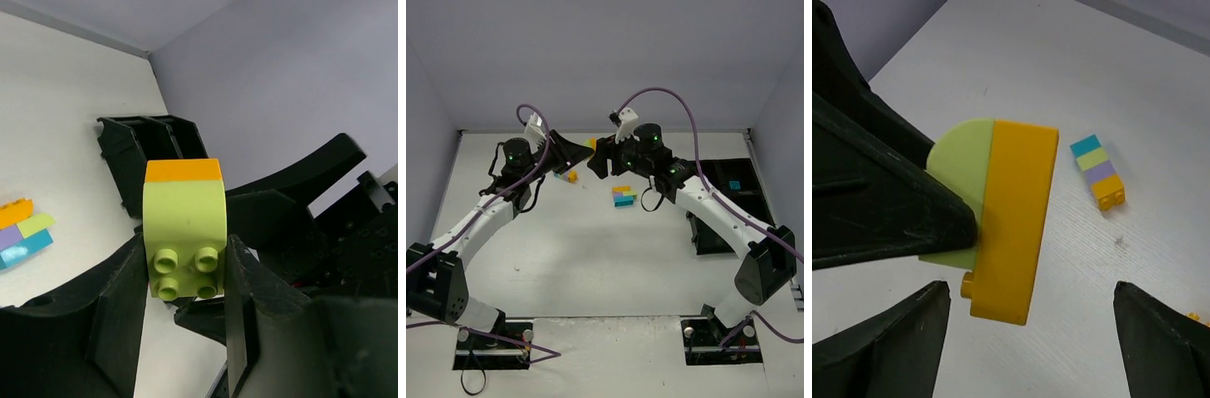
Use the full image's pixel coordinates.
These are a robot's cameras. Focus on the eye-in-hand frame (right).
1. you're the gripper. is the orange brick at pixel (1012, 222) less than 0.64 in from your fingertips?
no
